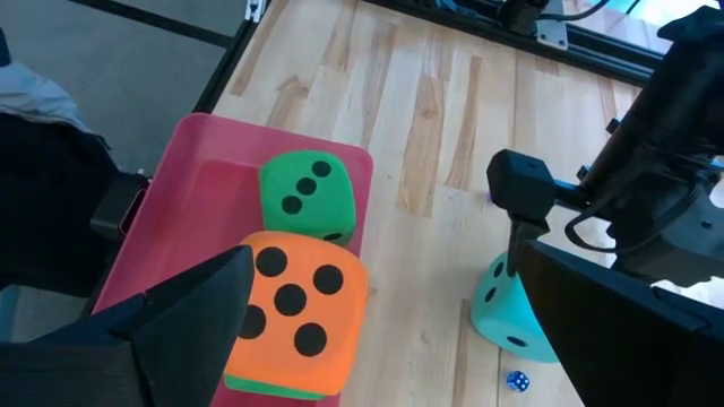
Query: relative position of the orange die at (296, 317) wrt fingertips in gripper coords
No need to be exact.
Result: left by 0.04 meters, down by 0.07 meters, forward by 0.06 meters
Query: what's the in-plane offset to the tiny blue die at (517, 381) from the tool tip's line
No need to be exact.
Result: right by 0.14 meters, down by 0.23 meters
Query: So is the green die at (308, 198) left of the fingers, or right of them?
Result: left
Query: Would the green die at (308, 198) remain out ahead of the end effector after it moves 0.11 meters forward? Reply YES or NO.
Result: YES
Query: How far ahead of your fingertips is the tiny blue die at (517, 381), counting only the way the gripper faces? No need to be exact.
Result: 0.17 meters
